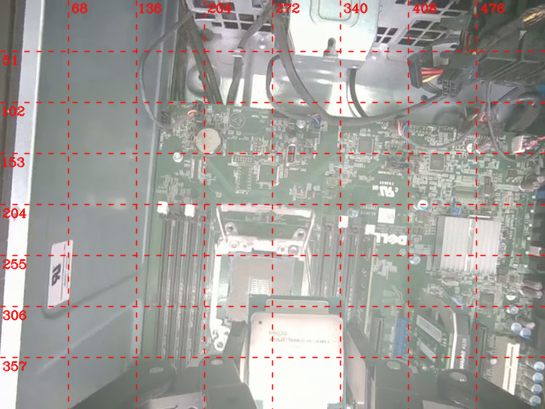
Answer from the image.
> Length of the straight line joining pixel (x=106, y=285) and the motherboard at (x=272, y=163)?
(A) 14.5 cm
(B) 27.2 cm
(A) 14.5 cm
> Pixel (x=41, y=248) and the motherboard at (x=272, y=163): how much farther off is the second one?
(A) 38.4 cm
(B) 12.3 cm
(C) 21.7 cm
(B) 12.3 cm
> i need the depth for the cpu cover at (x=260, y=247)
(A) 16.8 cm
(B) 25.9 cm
(B) 25.9 cm
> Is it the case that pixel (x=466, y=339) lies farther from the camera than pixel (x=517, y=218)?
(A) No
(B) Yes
(A) No
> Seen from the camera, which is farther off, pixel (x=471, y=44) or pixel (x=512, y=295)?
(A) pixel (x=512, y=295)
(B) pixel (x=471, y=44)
(A) pixel (x=512, y=295)
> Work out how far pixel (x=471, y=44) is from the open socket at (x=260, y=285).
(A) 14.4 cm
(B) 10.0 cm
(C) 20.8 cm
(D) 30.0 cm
(C) 20.8 cm
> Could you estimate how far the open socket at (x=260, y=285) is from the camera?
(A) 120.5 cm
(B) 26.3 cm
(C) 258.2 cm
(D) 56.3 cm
(B) 26.3 cm
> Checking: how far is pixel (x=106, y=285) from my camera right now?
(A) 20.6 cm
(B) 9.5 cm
(A) 20.6 cm
